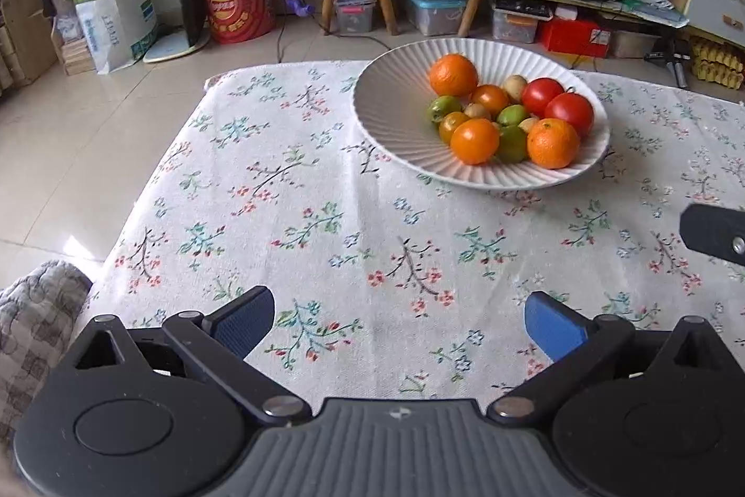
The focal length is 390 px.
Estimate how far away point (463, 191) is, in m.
0.281
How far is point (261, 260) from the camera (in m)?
0.246
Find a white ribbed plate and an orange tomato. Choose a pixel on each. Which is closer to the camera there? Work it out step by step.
White ribbed plate: pixel (392, 94), depth ~ 32.0 cm
Orange tomato: pixel (474, 144), depth ~ 25.8 cm
Comparison: 25.8 < 32.0
Closer: orange tomato
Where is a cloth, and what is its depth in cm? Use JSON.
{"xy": [401, 279], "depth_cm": 23.8}
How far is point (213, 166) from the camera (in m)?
0.307
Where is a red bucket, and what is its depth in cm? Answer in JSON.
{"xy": [240, 13], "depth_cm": 111.2}
